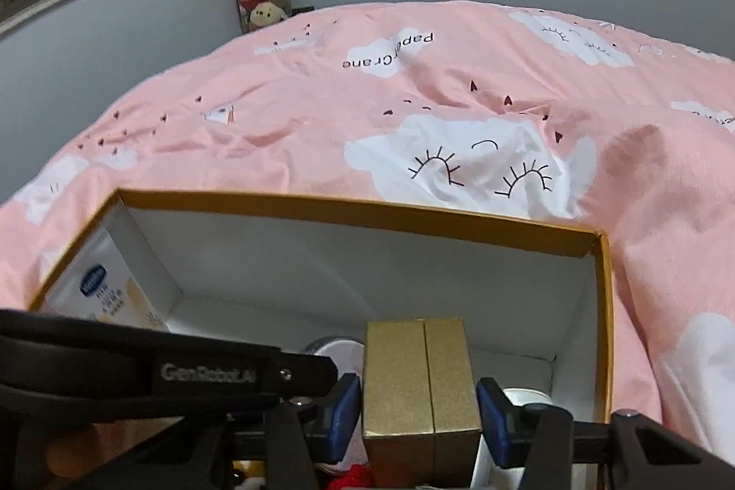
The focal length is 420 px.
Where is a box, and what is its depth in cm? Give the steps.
Position in the image: (419, 405)
Endpoints: (363, 403), (476, 403)
Apparent size = 476 − 363 = 113 px
Real size ≈ 3.5 cm
Depth = focal length × real size / apparent size = 420 × 3.5 / 113 = 13.0 cm
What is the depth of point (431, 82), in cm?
52.7
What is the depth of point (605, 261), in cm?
16.0
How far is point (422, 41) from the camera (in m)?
0.582
